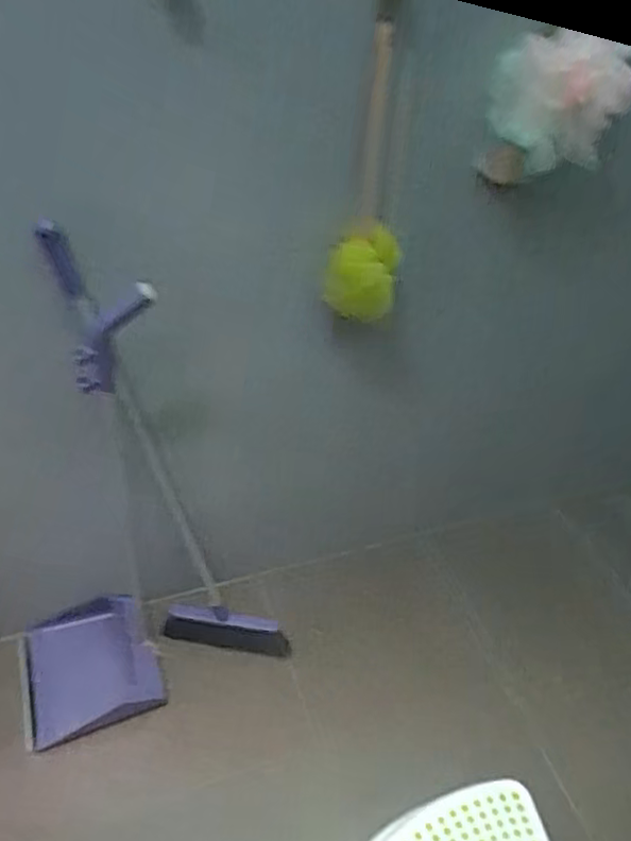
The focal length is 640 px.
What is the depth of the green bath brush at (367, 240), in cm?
87.1
